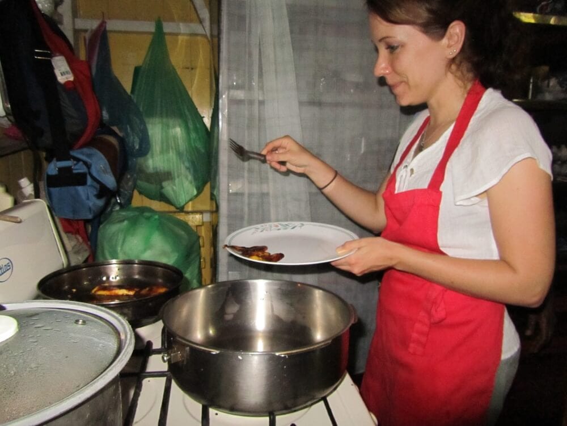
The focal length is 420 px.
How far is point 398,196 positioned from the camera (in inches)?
45.7

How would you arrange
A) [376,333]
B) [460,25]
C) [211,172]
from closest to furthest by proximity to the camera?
[460,25]
[376,333]
[211,172]

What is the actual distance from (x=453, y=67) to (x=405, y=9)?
0.64 ft

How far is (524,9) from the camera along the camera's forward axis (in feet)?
6.84

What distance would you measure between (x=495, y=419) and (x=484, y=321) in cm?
30

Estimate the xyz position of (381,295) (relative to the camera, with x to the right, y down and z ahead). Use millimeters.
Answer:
(298, 248, 1283)

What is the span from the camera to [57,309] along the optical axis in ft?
2.23

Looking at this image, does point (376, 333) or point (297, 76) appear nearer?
point (376, 333)

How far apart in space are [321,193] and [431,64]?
2.96 feet

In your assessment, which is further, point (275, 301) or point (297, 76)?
point (297, 76)

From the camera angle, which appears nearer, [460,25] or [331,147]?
[460,25]

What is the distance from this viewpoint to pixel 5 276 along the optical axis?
0.99m

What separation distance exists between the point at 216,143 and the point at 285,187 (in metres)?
0.37

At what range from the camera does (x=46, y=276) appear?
1120 mm

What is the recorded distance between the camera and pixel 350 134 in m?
1.90

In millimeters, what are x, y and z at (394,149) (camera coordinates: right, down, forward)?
(517, -293, 1965)

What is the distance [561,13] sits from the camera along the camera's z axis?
6.83 feet

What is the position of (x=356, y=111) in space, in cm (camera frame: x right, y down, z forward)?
(32, -45, 189)

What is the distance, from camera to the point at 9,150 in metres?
1.51

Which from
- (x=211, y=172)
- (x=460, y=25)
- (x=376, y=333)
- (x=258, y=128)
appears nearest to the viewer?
(x=460, y=25)

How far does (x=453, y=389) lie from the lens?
3.53 feet

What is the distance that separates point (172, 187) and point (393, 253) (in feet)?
4.75

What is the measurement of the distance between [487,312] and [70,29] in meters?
2.29
